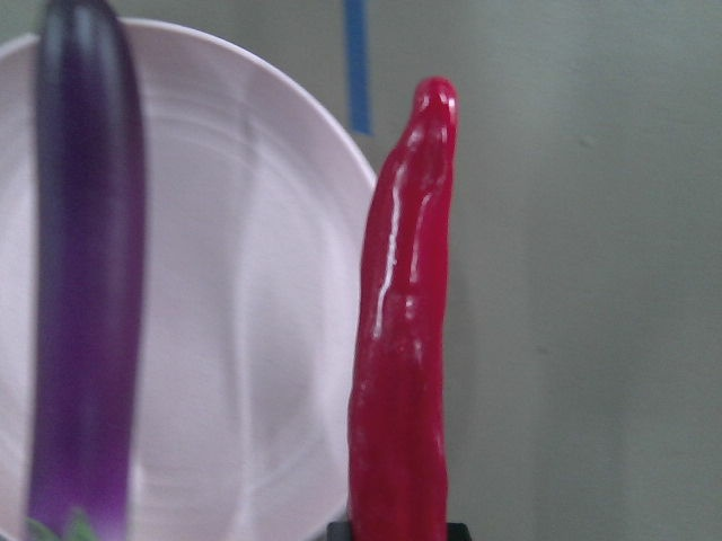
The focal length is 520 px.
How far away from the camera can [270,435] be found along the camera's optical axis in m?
0.236

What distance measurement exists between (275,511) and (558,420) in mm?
134

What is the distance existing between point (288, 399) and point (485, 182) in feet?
0.424

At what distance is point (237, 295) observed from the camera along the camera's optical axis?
0.233 metres

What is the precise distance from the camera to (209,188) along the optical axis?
0.232 meters

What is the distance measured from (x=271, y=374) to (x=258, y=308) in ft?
0.100

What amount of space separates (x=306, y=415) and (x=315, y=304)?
1.97 inches

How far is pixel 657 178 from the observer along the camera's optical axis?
227 mm

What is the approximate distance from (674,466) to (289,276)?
19.1 cm

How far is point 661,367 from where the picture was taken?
23.0 cm

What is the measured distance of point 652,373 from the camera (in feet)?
0.756

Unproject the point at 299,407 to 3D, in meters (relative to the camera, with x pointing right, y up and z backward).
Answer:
(-0.028, -0.060, -0.235)

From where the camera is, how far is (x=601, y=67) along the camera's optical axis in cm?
22.7

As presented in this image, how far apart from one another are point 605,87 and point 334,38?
4.72 inches

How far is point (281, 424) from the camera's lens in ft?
0.772

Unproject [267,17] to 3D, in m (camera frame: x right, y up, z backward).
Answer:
(-0.041, 0.112, -0.230)

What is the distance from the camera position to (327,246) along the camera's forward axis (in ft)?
0.753

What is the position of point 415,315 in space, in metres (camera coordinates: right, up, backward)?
(0.016, -0.012, -0.153)
